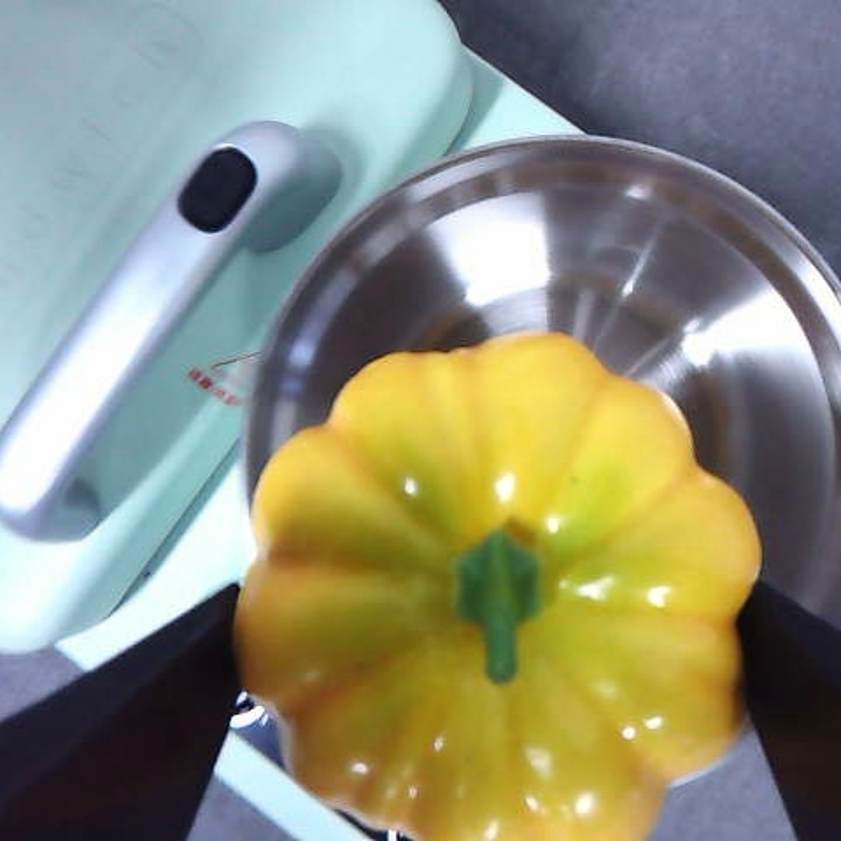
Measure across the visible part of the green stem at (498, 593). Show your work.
True size ≈ 2.0 cm
Endpoints: (498, 530), (498, 682)
Size in the image = 682 - 530 = 152 px
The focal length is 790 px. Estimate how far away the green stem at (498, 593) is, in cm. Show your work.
Distance from the camera = focal length * true size / size in the image = 790 * 2.0 / 152 = 10.4 cm
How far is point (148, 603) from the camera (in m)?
0.284
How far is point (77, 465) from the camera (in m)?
0.217
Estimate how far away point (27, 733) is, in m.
0.080
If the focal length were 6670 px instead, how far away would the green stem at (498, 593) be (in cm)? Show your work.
Distance from the camera = focal length * true size / size in the image = 6670 * 2.0 / 152 = 87.8 cm
